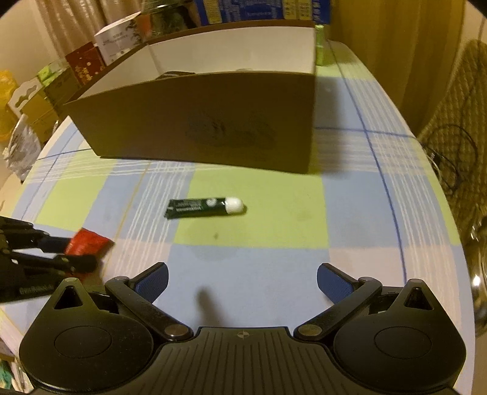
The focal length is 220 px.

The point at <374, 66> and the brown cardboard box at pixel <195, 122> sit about 690 mm from each other.
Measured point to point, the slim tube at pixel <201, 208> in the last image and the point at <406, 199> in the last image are 224 mm apart.
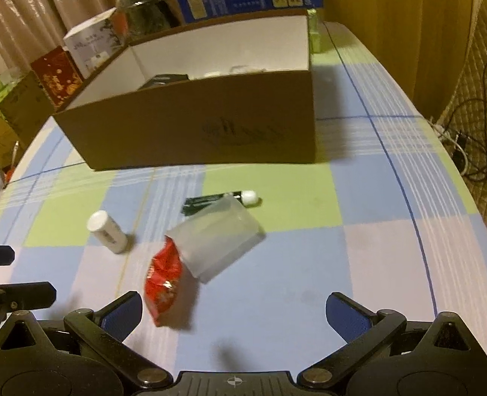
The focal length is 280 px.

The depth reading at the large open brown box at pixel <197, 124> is 302 mm.
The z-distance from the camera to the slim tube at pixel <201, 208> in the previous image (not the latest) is 223 mm.
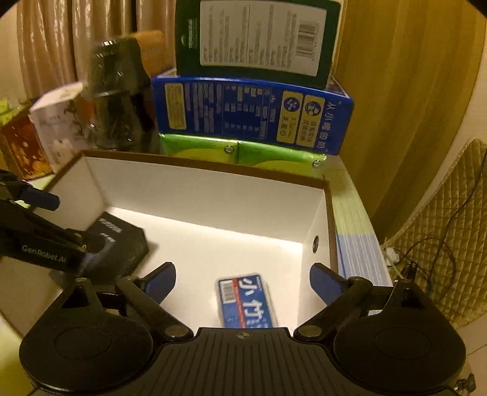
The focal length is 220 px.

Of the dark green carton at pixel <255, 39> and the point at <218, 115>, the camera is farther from the point at <218, 115>.
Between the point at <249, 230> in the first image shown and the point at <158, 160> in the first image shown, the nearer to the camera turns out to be the point at <249, 230> in the first image shown.
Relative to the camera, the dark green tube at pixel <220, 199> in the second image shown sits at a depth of 279 mm.
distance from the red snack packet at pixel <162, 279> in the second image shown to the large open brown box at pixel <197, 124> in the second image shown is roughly 172 mm
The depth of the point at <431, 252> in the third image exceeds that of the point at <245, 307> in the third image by 303 mm.
